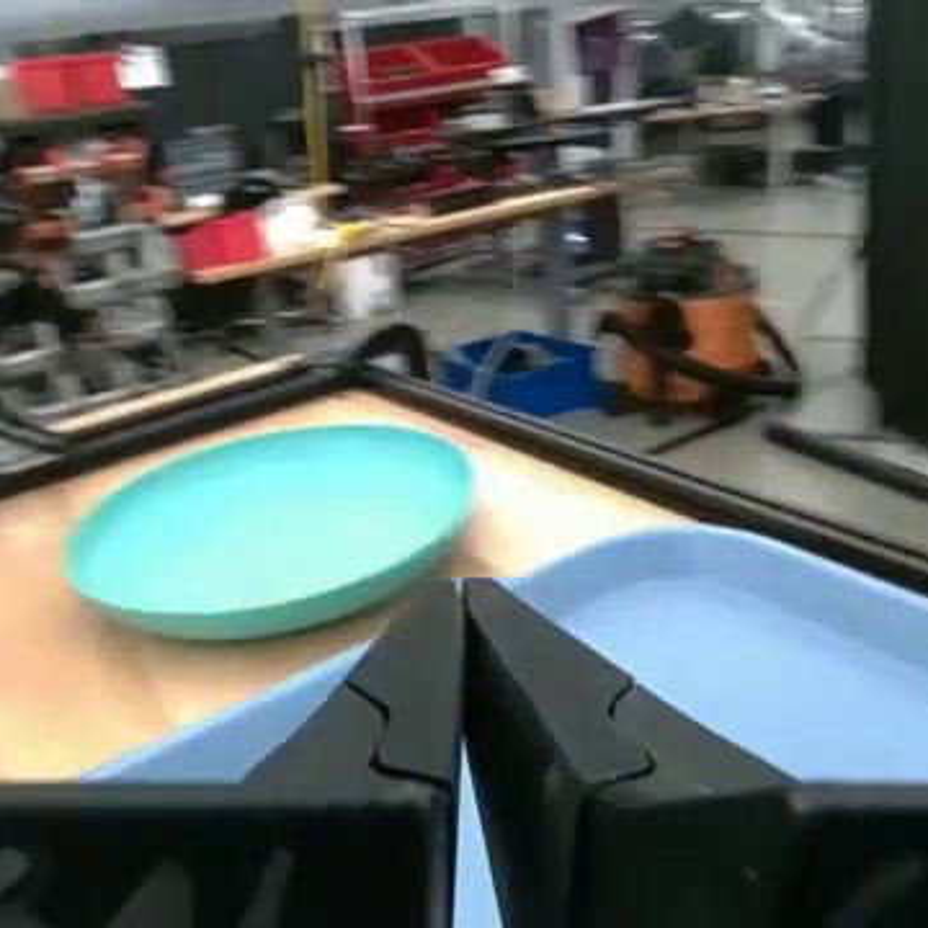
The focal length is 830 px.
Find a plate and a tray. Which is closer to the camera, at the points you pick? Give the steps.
Plate: pixel (279, 524), depth ≈ 54.6 cm
Tray: pixel (782, 674), depth ≈ 32.8 cm
Depths: 32.8 < 54.6
Answer: tray
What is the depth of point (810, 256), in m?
3.857
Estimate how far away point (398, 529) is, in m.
0.506
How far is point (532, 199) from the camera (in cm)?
281.4
